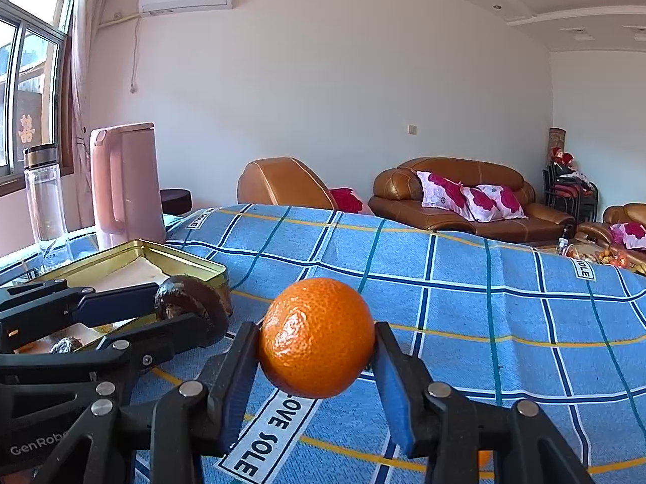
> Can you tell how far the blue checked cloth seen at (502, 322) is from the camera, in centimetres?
28.2 centimetres.
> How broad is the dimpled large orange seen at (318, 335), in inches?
Something like 1.5 inches.
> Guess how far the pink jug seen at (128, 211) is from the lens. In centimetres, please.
Depth: 43.9 centimetres.
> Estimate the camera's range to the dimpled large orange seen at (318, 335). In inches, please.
I'd estimate 3.8 inches.
